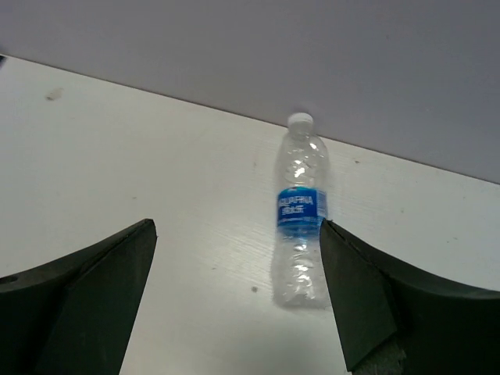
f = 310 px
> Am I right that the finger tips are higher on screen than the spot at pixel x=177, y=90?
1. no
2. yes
1
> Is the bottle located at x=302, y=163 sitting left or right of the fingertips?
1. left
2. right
2
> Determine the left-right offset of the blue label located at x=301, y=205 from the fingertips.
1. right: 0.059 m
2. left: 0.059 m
1
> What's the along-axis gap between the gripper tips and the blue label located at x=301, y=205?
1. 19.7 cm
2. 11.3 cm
2
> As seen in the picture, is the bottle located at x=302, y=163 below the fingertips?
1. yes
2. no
2
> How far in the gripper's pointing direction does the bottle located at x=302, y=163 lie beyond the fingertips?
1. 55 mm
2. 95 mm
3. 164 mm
3
